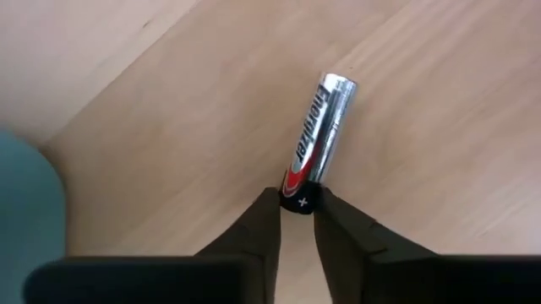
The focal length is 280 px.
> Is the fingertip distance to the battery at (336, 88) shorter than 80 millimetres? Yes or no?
Yes
